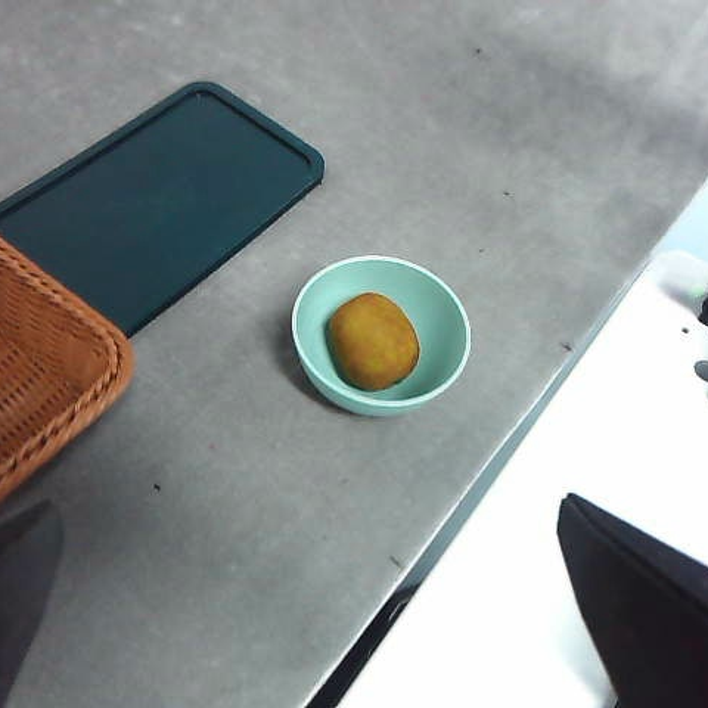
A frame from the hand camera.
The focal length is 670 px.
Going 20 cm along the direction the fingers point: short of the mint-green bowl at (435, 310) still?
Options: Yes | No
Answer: Yes
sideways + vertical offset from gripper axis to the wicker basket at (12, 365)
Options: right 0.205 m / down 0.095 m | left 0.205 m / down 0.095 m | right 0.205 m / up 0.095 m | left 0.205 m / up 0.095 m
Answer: left 0.205 m / down 0.095 m
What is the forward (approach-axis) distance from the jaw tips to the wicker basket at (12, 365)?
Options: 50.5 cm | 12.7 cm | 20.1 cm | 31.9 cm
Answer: 31.9 cm
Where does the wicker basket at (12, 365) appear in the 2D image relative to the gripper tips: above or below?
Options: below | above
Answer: above
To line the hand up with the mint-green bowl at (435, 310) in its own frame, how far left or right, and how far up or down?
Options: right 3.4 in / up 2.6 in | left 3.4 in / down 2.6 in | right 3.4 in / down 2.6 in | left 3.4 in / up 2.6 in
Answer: right 3.4 in / down 2.6 in
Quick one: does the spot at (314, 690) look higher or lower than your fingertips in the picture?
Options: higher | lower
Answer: lower
